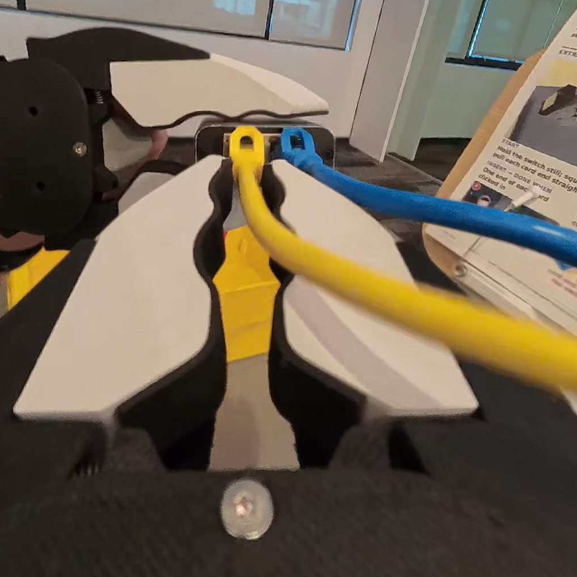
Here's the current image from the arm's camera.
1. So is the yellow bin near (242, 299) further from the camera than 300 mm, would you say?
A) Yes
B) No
A
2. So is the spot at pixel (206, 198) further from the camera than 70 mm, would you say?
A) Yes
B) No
A
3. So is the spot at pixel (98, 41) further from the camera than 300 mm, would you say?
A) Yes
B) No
B
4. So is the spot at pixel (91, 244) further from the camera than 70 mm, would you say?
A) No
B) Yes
B
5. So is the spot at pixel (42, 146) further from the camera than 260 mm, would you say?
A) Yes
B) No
B
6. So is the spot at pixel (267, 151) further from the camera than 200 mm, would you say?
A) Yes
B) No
B
